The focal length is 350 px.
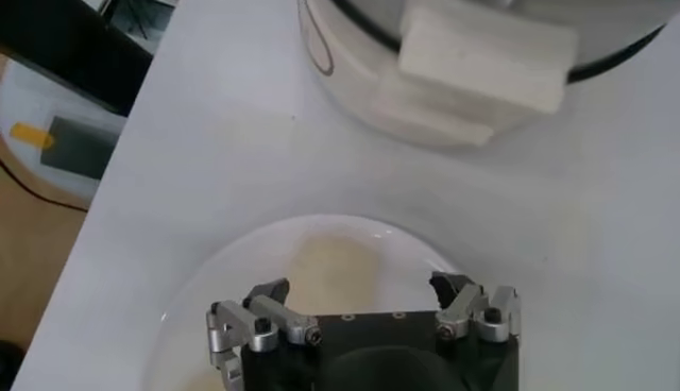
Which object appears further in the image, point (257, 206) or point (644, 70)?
point (644, 70)

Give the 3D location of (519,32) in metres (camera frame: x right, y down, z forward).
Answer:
(0.086, -0.083, 0.169)

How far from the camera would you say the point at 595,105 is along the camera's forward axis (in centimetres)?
40.0

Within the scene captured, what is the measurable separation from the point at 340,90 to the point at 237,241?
166 millimetres

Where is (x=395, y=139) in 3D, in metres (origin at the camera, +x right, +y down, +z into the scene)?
(0.055, -0.065, 0.366)

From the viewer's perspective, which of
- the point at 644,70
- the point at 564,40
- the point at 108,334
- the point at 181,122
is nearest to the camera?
the point at 564,40

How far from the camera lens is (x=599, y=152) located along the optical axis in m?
0.39

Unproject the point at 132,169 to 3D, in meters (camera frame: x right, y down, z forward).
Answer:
(-0.200, -0.031, 0.329)

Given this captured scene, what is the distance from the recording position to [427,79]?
0.567 ft

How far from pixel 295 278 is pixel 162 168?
0.17 meters

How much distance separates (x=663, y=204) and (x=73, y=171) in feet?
3.55

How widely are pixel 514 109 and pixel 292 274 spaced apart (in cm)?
22.5

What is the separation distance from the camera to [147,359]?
0.29 metres

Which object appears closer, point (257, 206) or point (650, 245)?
point (257, 206)

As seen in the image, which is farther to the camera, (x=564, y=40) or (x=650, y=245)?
(x=650, y=245)

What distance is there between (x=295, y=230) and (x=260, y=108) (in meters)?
0.13

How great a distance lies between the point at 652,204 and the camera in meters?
0.39

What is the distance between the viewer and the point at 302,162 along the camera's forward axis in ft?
1.15

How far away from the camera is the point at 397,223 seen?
0.35 m

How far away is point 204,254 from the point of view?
323mm

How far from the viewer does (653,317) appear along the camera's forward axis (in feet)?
1.19

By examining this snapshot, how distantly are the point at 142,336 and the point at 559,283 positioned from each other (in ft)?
1.32

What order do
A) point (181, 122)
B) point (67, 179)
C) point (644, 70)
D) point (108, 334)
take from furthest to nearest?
point (67, 179) > point (644, 70) > point (181, 122) > point (108, 334)
